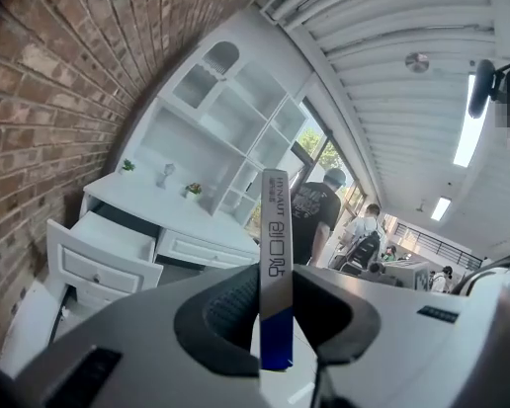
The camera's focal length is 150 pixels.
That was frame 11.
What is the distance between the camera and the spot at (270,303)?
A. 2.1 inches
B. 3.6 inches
B
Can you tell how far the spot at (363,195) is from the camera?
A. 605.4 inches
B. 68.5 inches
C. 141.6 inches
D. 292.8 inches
C
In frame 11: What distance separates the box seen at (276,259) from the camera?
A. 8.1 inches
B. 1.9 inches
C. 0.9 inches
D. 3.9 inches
D
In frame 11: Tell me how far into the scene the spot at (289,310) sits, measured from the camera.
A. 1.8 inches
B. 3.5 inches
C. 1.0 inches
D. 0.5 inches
B
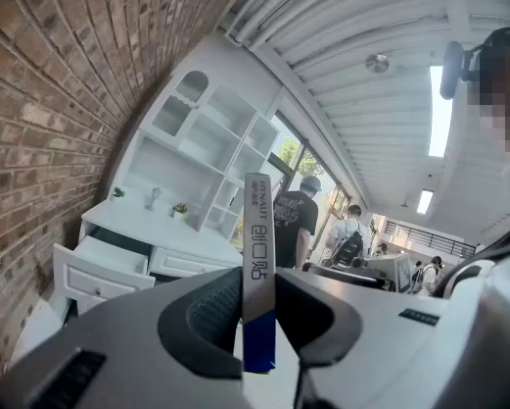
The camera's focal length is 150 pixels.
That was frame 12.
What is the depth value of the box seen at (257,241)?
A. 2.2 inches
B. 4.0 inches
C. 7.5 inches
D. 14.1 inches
B
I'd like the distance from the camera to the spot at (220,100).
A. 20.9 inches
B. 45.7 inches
B
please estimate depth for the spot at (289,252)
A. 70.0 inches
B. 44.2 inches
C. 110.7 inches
B
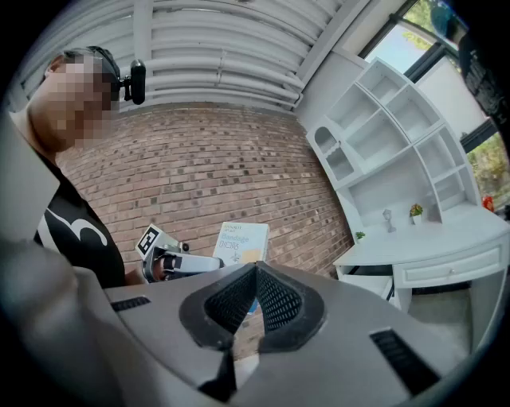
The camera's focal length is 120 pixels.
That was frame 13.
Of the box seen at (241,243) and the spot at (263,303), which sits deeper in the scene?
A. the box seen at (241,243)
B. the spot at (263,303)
A
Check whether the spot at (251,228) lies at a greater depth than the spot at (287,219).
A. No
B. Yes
A
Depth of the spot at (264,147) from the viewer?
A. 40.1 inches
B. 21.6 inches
A
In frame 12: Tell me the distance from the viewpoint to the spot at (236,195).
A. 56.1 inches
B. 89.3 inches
A
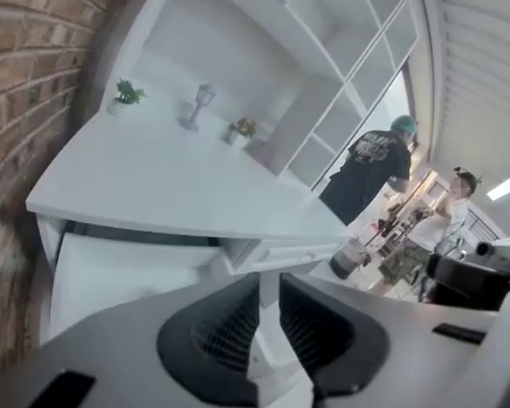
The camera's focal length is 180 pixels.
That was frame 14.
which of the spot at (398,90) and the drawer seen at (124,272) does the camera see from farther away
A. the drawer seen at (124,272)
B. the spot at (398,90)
B
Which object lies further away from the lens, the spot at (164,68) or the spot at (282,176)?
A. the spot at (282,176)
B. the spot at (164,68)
A
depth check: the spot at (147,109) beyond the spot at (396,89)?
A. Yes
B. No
B
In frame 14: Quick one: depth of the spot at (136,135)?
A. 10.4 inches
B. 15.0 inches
B
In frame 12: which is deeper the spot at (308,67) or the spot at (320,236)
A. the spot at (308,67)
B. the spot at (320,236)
B
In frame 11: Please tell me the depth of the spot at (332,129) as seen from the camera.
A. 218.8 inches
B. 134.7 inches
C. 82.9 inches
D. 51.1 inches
C
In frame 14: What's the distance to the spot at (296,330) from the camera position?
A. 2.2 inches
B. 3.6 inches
B
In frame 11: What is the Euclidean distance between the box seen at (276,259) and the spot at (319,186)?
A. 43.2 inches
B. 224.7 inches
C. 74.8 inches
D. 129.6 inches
A
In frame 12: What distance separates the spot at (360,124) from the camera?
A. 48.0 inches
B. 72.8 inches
B
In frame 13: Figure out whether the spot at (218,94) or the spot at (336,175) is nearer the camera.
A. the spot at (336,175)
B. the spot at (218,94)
A
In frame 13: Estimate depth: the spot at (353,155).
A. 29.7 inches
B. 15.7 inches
A
